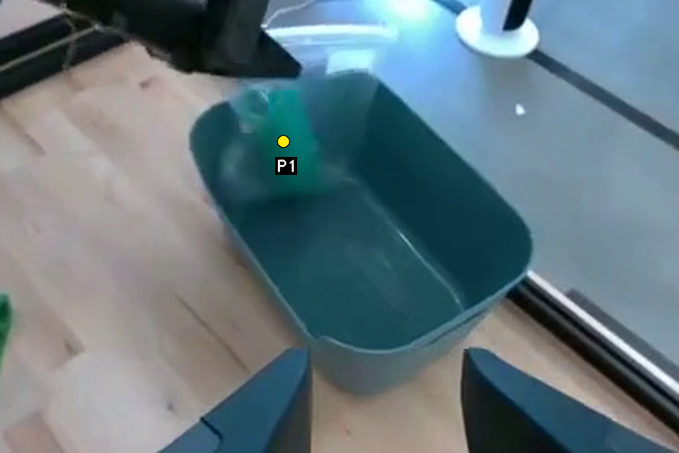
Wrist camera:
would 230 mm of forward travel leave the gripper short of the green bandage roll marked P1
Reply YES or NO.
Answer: YES.
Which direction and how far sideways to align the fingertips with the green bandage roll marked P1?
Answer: Left: 60 mm.
